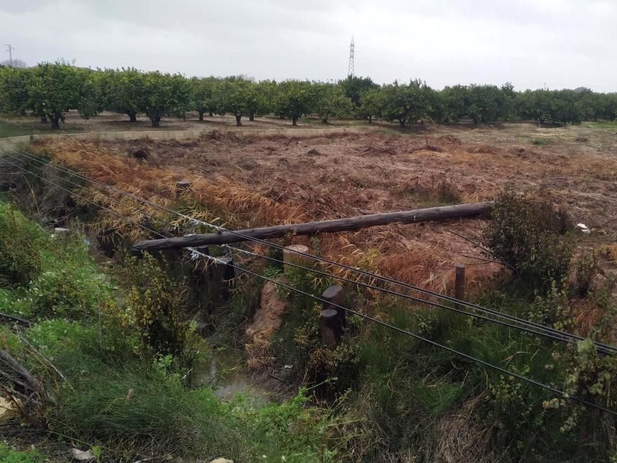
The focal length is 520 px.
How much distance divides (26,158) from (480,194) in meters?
11.6

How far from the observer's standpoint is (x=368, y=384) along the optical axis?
16.4 ft

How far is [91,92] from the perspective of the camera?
1949cm

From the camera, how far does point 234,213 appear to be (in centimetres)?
892

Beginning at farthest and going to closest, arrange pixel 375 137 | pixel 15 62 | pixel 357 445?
1. pixel 15 62
2. pixel 375 137
3. pixel 357 445

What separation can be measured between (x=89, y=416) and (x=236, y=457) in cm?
118

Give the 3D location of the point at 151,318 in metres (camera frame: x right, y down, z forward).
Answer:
(-1.48, 0.82, 4.97)

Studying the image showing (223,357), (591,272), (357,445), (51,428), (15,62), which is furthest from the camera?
(15,62)

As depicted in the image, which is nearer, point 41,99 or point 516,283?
point 516,283

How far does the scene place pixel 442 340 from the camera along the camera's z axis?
16.5 feet

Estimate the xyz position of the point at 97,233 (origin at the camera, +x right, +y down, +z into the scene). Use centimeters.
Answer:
(-394, 4, 988)

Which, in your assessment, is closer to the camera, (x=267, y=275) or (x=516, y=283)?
(x=516, y=283)

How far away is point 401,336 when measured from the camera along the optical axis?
5.25m

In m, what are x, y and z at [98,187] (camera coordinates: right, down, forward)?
(-4.45, -0.93, 11.24)

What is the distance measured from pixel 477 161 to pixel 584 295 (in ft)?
33.4

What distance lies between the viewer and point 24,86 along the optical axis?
18.0m

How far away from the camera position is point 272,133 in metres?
21.2

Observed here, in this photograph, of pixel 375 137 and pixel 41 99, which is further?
pixel 375 137

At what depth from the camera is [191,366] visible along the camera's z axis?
5444mm

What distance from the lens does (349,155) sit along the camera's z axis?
16589 mm

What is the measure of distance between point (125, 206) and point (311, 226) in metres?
4.30

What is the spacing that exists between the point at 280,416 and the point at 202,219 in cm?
491

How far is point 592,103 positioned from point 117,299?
39.2m
